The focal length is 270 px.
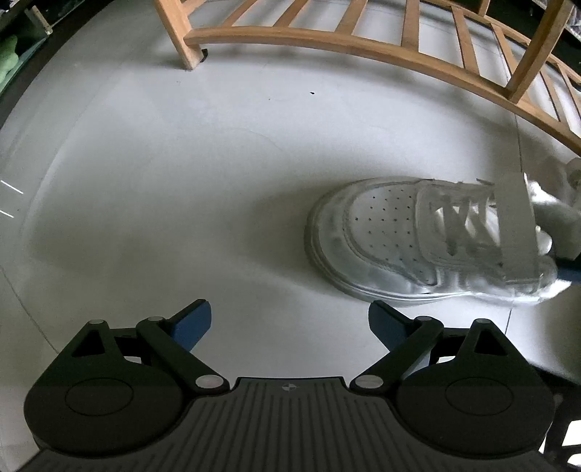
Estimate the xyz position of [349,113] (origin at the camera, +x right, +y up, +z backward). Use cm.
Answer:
(6.0, 12.5, -24.8)

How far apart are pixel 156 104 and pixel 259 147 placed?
17.3 cm

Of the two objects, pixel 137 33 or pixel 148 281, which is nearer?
pixel 148 281

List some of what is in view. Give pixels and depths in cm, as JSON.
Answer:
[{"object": "pale grey floor", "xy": [163, 162], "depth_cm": 26.4}]

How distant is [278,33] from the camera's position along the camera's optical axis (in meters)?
0.233

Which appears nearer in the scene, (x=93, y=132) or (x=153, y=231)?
(x=153, y=231)

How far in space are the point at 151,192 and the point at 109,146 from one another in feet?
0.396

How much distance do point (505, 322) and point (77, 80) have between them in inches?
30.40

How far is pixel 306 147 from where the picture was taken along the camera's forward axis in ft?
0.796

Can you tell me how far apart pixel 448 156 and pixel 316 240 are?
155 mm

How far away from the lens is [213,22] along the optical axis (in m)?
0.339

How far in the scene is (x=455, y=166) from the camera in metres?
0.220

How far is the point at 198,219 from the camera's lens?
0.782 feet

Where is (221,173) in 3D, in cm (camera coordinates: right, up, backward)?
(-6.3, 6.2, -24.8)

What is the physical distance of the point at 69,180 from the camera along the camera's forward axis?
0.285 m

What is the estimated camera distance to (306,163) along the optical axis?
23.8 cm

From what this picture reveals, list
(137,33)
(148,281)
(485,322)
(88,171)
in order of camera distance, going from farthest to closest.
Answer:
(137,33) > (88,171) > (148,281) > (485,322)

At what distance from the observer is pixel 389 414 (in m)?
0.049
